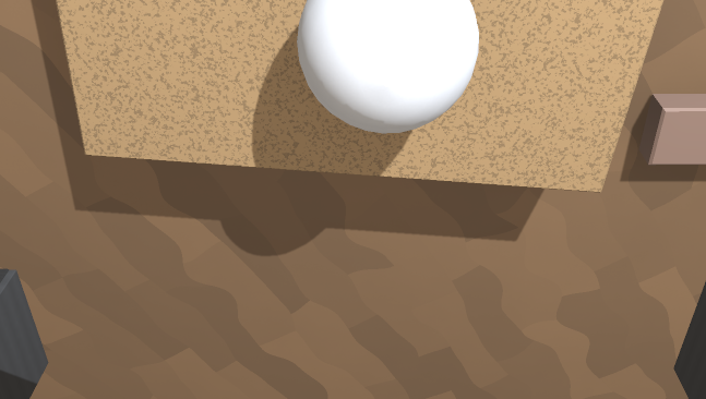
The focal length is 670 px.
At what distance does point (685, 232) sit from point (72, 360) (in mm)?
351

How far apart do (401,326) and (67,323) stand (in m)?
0.190

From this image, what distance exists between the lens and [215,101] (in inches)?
9.86

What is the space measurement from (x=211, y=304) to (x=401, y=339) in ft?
0.357

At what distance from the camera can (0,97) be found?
30.7 centimetres

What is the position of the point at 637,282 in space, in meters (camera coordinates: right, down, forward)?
(0.151, 0.044, 0.357)

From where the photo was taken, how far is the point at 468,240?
0.344 meters

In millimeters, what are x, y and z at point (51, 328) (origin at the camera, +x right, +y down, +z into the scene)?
(-173, 74, 393)

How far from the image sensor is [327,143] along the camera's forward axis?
259 mm

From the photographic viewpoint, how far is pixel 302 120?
254 millimetres

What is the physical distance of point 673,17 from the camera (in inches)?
10.73

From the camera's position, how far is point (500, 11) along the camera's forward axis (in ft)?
0.742

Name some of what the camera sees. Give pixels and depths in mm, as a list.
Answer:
- box [237,85]: 246 mm
- ball [387,40]: 178 mm

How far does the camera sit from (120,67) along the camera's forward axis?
9.60 inches
